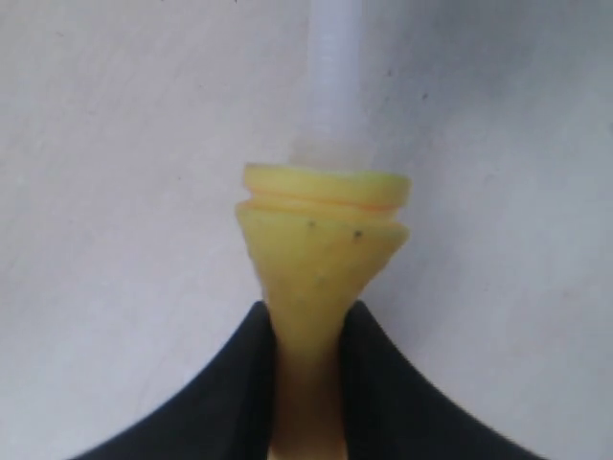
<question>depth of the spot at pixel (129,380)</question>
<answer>206 millimeters</answer>
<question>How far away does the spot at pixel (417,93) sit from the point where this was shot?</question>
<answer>212 millimeters</answer>
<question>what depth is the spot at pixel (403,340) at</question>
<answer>217 millimeters</answer>
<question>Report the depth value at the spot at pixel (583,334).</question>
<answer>226 millimeters</answer>
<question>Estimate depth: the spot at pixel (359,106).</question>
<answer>210 millimeters</answer>
